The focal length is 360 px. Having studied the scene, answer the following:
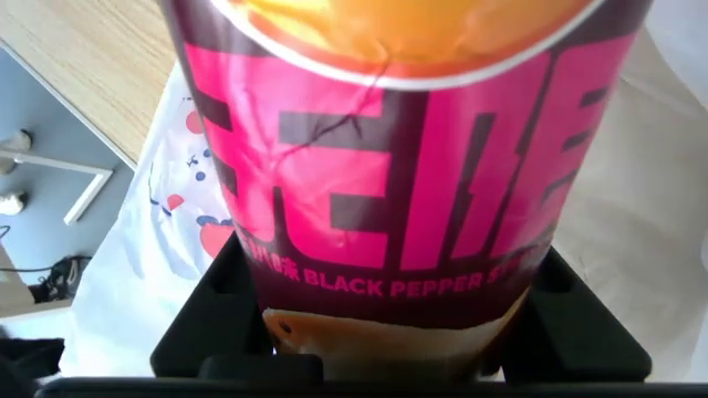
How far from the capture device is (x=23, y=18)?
297 millimetres

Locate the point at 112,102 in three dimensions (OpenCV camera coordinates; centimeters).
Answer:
(-17.3, -6.9, 25.9)

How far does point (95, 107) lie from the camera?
0.264m

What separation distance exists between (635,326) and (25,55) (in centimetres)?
44.0

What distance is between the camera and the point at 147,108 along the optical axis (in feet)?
0.819

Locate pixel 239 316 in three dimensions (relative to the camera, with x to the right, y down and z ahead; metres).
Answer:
(-0.023, 0.024, 0.075)

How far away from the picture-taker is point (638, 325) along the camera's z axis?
0.143 metres

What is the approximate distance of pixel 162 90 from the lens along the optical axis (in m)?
0.248

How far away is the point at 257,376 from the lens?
0.198ft

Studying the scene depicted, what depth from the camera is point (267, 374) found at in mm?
61

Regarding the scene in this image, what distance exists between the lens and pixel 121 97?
257 mm

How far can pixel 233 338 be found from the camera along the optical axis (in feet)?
0.229

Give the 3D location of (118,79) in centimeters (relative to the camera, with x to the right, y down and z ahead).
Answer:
(-16.8, -8.6, 25.9)

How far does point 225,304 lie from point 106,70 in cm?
26.8
